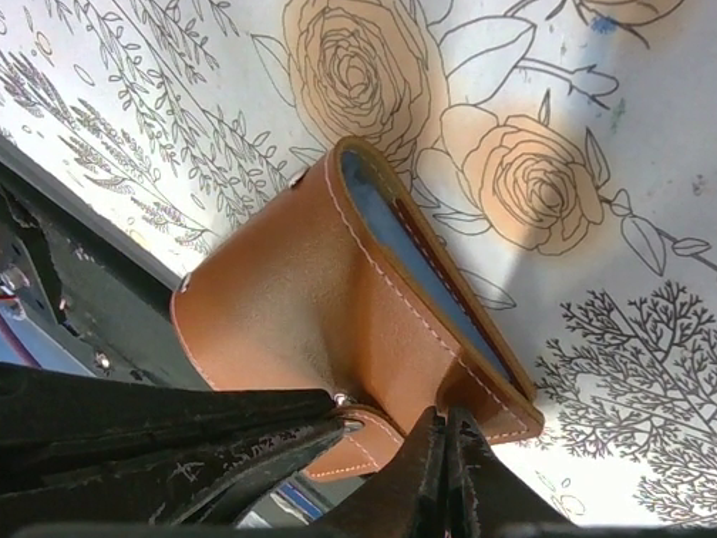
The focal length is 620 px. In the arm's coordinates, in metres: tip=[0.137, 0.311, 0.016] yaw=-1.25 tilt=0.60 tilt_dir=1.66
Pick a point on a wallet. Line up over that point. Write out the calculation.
Wallet: at (330, 305)
Going straight down, the gripper lands at: (477, 386)
Offset right in the picture ≈ -0.028 m
Offset up in the picture ≈ 0.025 m
Picture right, in the arm's axes = (cos(yaw), sin(yaw)) = (cos(-1.25), sin(-1.25)) = (0.315, -0.949)
Picture up, in the arm's axes = (-sin(yaw), cos(yaw)) = (0.949, 0.315)
Move = offset right × picture right + offset up × picture up = -0.028 × (0.315, -0.949) + 0.025 × (0.949, 0.315) = (0.015, 0.034) m
Goal = tip + move = (0.137, 0.311) + (0.015, 0.034) = (0.152, 0.345) m
Length of the move = √(0.015² + 0.034²) = 0.037 m
Lined up already (within 0.02 m)? 0.037 ≥ 0.02, so no
